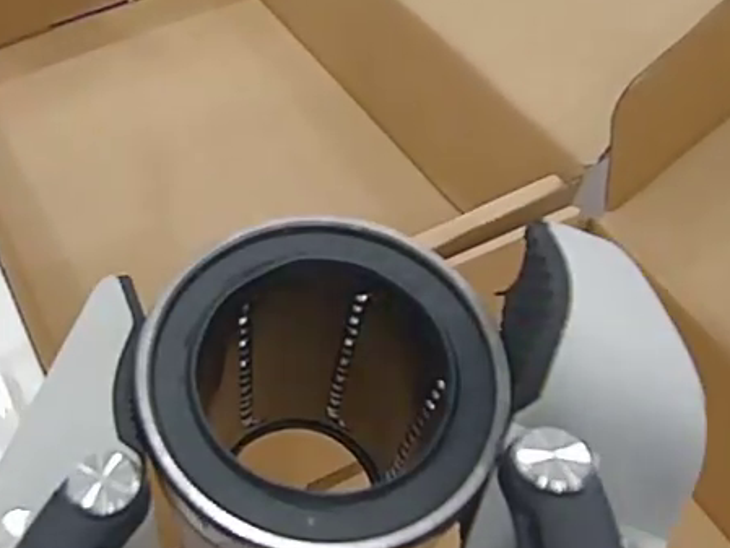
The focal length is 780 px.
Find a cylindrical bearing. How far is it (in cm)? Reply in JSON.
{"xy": [335, 335], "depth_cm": 12.3}
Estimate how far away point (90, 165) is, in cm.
40.9
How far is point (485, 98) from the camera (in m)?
0.336
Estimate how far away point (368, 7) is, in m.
0.394
